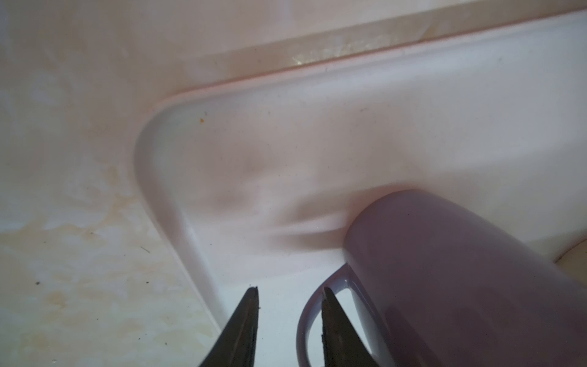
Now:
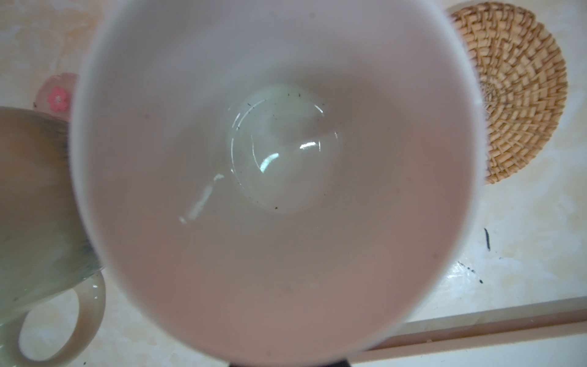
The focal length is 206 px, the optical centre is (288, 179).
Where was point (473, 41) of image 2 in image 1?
out of view
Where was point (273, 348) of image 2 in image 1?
moved
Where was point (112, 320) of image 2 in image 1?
out of view
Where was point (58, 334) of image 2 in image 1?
out of view
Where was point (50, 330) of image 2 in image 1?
out of view
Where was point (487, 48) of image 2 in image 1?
out of view
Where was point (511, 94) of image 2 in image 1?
out of view
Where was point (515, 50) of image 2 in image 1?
out of view
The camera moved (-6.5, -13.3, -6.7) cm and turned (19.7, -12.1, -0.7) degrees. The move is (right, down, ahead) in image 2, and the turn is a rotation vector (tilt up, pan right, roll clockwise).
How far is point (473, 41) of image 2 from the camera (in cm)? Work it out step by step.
Same point in image 1: out of view, so can't triangulate
Estimated depth: about 13.1 cm
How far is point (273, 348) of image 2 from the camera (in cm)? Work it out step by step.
Same point in image 1: it moved, so can't triangulate
Estimated depth: about 6.1 cm
